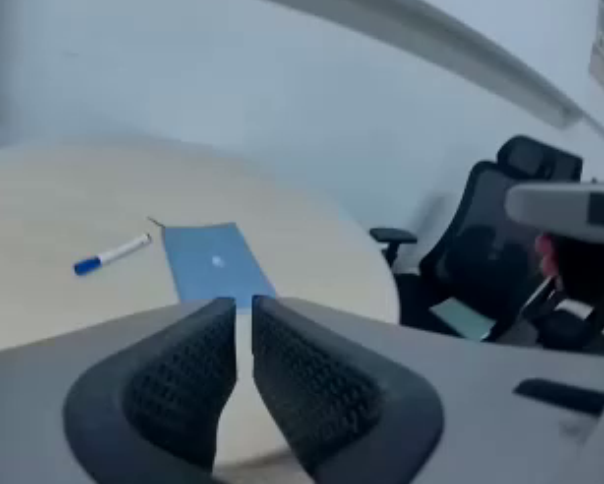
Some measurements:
Between the counter at pixel (6,227) and the point at (447,89), the nearer to the camera turns out to be the counter at pixel (6,227).
As for the marker at pixel (113,254) and the point at (260,56), the farther away is the point at (260,56).
The point at (355,345) lies at roughly 8.5 cm from the camera.
The depth of the point at (174,189) is 78.9 cm.
The point at (93,185) appears at a camera distance of 63.3 cm.
Taking depth into account, the counter at pixel (6,227) and the marker at pixel (113,254) are 21.8 cm apart.
